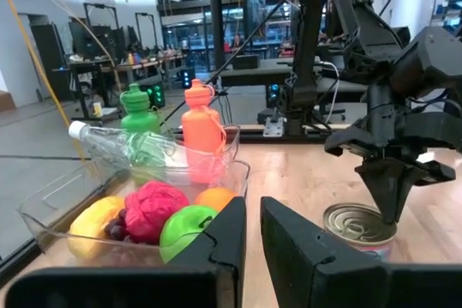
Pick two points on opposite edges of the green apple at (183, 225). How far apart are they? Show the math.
Physical span ≈ 6.5 cm
Opposite edges: (160, 249), (203, 206)
Apparent span = √((203 − 160)² + (249 − 206)²) = 61 px
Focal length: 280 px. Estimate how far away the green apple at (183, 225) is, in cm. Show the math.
Depth = focal length × physical span ÷ apparent span = 280 × 6.5 ÷ 61 = 29.8 cm
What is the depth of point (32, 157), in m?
3.28
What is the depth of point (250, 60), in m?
1.21
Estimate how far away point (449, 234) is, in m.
0.38
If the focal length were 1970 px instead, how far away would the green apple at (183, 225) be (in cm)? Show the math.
Depth = focal length × physical span ÷ apparent span = 1970 × 6.5 ÷ 61 = 209.9 cm
